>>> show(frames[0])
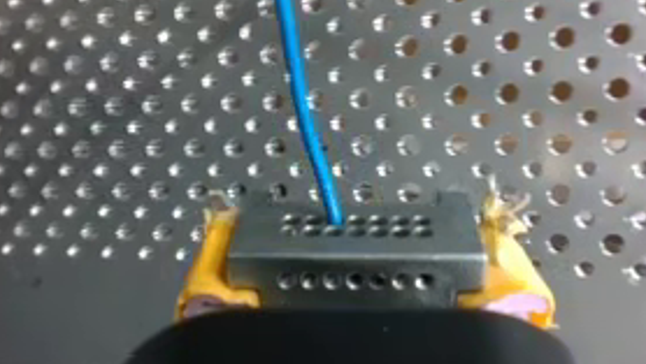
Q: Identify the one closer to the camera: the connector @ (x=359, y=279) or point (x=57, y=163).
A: connector @ (x=359, y=279)
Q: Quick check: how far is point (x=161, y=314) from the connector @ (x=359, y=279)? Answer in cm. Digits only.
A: 24.2
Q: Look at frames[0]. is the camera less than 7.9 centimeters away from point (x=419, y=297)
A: No
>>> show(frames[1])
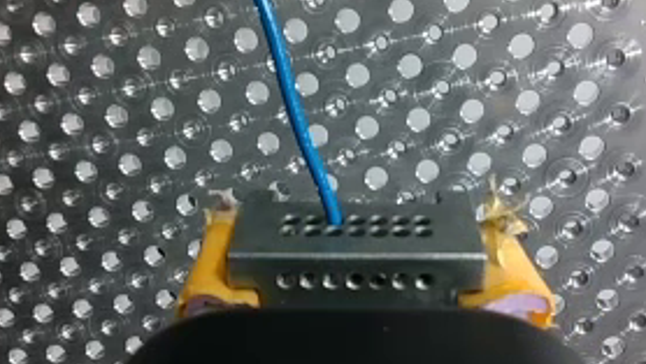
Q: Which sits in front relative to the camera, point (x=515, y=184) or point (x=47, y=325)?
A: point (x=515, y=184)
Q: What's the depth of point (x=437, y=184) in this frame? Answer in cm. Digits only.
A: 26.7
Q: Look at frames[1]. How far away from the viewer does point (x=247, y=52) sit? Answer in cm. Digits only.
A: 27.0
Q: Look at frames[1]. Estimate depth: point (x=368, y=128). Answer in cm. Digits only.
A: 26.7
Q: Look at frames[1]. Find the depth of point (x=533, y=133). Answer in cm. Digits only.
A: 25.5
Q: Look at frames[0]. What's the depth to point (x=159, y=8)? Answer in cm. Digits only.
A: 31.6
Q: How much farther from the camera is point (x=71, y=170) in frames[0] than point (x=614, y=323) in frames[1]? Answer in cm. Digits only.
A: 8.2
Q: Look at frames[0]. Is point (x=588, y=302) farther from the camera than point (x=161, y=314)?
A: No
